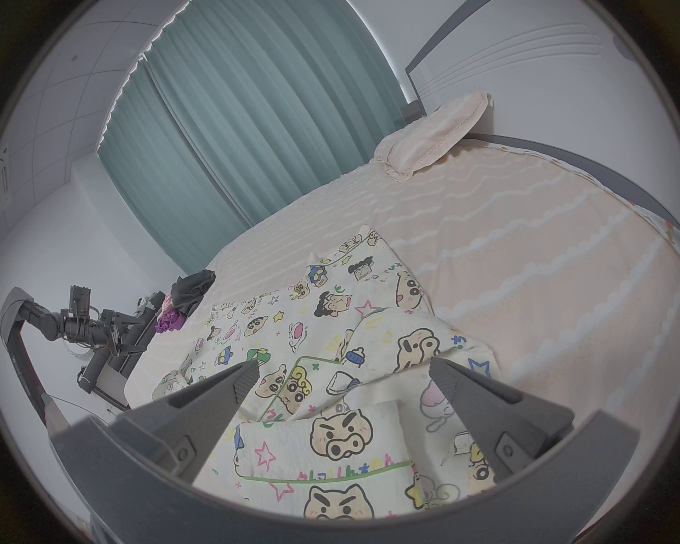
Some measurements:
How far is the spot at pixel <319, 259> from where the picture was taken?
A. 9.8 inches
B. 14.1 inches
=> B
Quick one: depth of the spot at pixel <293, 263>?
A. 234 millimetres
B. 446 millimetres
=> B
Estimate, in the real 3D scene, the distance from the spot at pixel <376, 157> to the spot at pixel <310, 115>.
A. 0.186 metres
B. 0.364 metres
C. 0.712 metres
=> C
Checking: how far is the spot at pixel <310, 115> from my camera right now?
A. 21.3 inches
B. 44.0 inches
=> B
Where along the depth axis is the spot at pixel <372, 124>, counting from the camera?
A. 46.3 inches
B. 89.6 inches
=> A
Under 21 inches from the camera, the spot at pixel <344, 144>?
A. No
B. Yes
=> A
